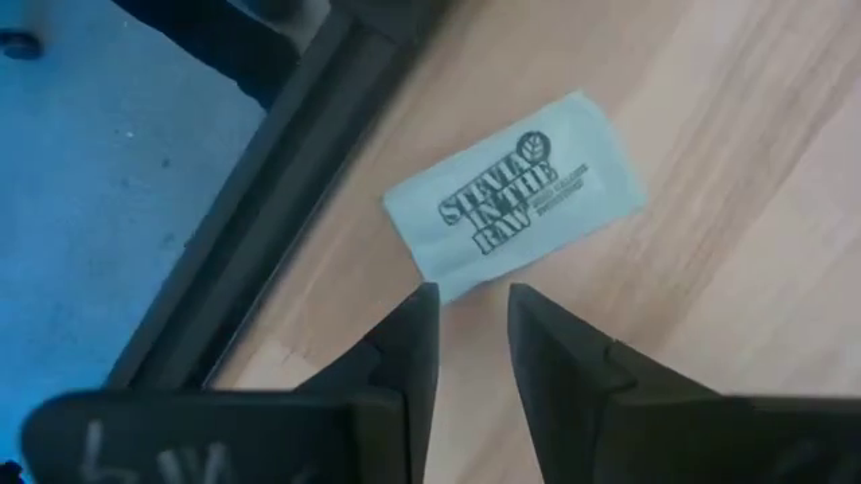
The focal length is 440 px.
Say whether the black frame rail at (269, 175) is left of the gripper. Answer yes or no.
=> yes
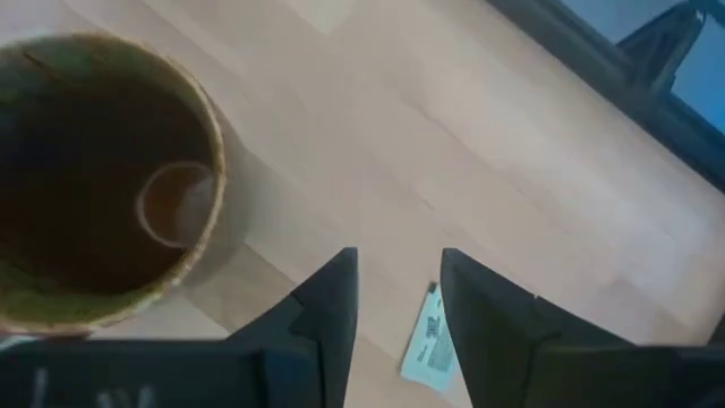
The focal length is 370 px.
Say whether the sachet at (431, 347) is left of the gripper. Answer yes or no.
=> no
